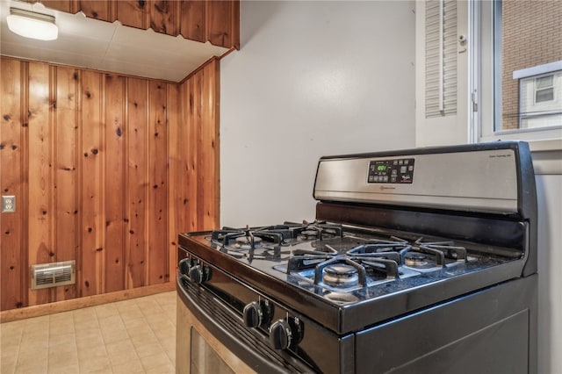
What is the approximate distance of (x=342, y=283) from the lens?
63cm

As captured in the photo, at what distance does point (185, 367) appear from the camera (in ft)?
3.49

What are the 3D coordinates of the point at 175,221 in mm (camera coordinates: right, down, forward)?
(-974, 319, 3207)

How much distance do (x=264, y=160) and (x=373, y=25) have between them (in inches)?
36.9

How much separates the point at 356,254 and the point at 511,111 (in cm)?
77

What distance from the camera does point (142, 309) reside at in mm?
2688

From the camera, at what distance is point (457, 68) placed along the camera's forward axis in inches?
46.1

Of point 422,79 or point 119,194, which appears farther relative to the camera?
point 119,194

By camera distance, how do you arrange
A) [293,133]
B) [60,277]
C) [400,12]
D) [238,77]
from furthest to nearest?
[60,277], [238,77], [293,133], [400,12]

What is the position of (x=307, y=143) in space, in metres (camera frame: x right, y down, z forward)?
(0.13, -0.22, 1.75)

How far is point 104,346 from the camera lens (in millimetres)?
2107

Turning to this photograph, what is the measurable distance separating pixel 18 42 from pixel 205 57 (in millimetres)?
1185

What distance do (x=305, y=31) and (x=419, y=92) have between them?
2.57 ft

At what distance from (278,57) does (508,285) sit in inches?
62.7

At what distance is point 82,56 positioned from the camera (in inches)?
99.5

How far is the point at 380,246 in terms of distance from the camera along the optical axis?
88 centimetres

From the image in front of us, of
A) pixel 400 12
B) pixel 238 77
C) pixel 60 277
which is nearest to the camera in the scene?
pixel 400 12

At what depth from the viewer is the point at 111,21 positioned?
6.42ft

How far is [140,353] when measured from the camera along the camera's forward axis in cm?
204

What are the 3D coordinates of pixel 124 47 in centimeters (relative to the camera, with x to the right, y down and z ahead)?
(-106, -94, 236)

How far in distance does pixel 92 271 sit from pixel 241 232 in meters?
2.28

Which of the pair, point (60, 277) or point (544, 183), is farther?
point (60, 277)

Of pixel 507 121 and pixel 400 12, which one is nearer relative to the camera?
pixel 507 121
